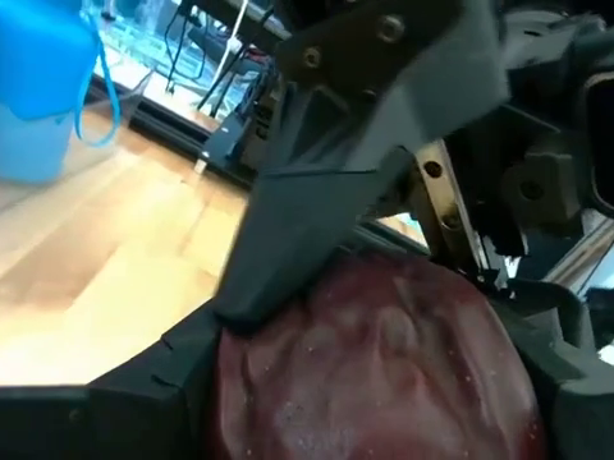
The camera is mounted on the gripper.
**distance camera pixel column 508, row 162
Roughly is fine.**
13 cm.

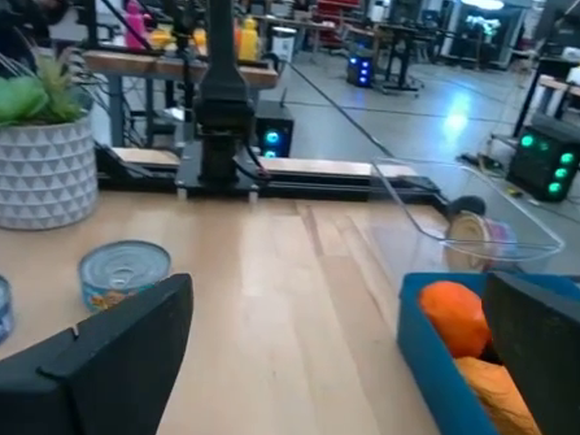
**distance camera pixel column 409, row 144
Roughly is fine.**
389 cm.

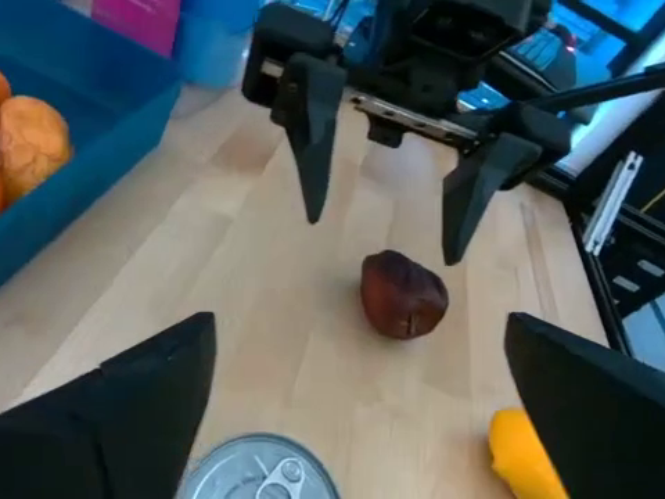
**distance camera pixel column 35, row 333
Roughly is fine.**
25 cm.

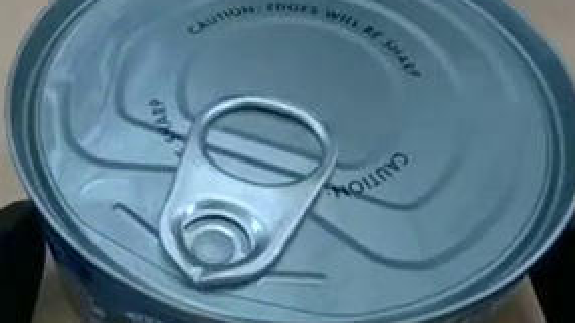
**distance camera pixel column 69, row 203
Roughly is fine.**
8 cm.

